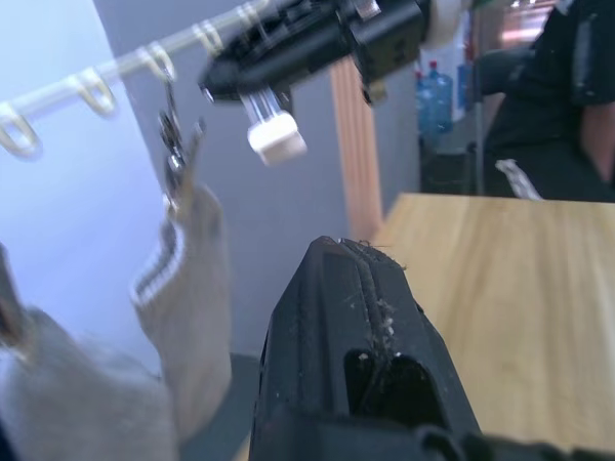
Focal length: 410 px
the surface at (525, 189) depth beyond the surface at (380, 239) (inches)	14.7
dist the surface at (525, 189) to the surface at (570, 42) (inches)	12.9
nearer item, the surface at (390, 354) vs the surface at (433, 203)	surface at (390, 354)
the surface at (304, 61) camera distance (inches)	7.0
the surface at (570, 42) depth from viewpoint (inches)	34.4
